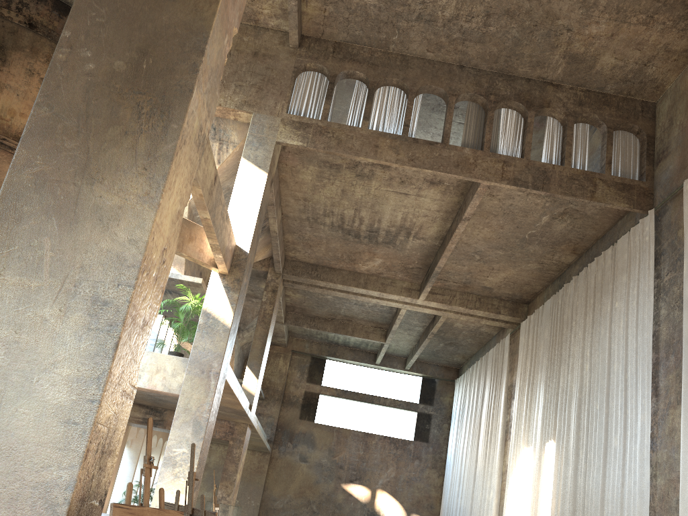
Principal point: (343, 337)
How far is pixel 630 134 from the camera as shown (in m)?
13.2

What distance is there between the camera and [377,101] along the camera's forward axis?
512 inches

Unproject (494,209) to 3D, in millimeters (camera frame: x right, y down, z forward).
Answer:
(3652, -3112, 14294)

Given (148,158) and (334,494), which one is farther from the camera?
(334,494)

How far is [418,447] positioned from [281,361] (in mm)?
7555

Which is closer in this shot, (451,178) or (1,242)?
(1,242)

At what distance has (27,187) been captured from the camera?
162 inches

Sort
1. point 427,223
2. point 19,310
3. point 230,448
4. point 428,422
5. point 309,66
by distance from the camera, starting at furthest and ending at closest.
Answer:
point 428,422 → point 230,448 → point 427,223 → point 309,66 → point 19,310

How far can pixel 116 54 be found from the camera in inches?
176

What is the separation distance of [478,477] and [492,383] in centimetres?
339

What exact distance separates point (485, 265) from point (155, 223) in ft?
46.9

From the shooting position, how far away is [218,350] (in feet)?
35.7

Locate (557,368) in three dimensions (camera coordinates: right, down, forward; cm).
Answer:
(561, 81, 1553)

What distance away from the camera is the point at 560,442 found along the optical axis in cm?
1446

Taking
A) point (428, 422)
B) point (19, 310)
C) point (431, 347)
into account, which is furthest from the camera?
point (428, 422)

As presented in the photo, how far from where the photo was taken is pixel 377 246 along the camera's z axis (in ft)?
56.9

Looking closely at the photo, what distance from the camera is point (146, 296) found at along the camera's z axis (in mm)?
4218

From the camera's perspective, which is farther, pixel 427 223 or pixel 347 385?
pixel 347 385

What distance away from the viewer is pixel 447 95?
1282 centimetres

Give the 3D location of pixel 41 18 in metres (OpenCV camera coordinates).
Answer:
(-3.19, -3.37, 6.23)

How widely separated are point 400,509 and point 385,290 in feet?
38.8

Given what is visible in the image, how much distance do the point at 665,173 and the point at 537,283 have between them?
19.7 feet

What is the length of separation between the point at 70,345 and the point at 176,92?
204 centimetres
